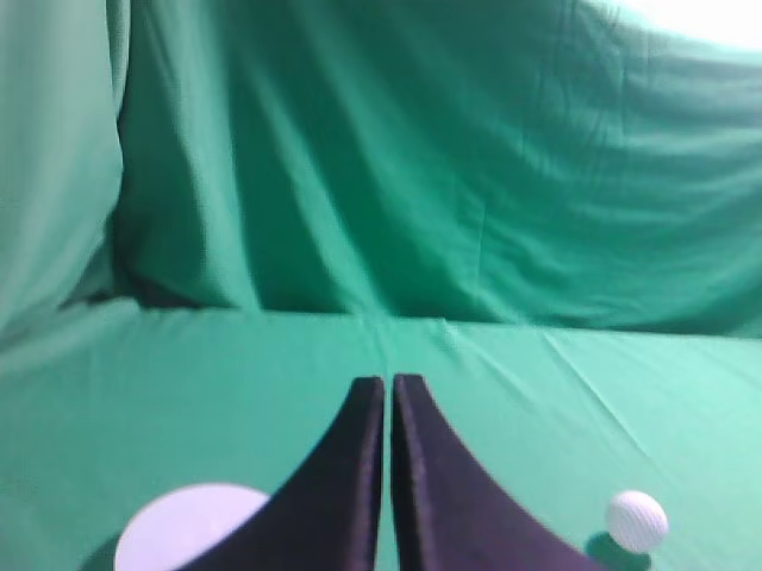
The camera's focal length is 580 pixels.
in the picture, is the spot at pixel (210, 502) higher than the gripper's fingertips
no
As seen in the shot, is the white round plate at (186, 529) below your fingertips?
yes
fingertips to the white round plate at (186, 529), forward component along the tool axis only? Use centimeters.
18.8
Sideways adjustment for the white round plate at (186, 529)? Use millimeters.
128 to the left
